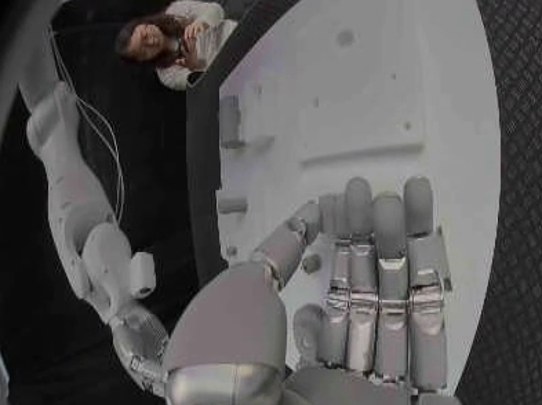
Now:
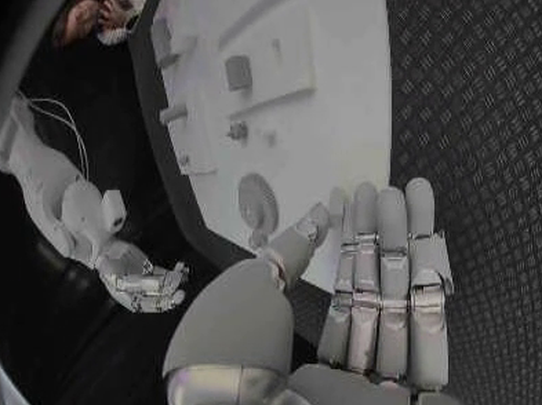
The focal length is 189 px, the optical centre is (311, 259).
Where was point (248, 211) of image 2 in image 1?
[305, 343]
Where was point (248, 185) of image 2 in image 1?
[311, 320]
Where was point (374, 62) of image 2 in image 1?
[473, 260]
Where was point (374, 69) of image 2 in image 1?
[472, 266]
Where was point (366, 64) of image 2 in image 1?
[466, 259]
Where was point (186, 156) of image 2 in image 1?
[234, 248]
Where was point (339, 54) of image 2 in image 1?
[443, 240]
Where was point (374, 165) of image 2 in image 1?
[451, 346]
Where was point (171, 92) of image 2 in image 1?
[227, 174]
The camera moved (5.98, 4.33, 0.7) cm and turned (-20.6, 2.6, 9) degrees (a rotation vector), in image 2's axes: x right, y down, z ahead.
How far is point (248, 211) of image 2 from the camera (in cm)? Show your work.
Match in image 1: (305, 343)
Lens distortion: too large to triangulate
Depth ≈ 20.1 cm
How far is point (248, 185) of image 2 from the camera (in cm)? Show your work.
Match in image 1: (311, 320)
Lens distortion: too large to triangulate
Depth ≈ 18.9 cm
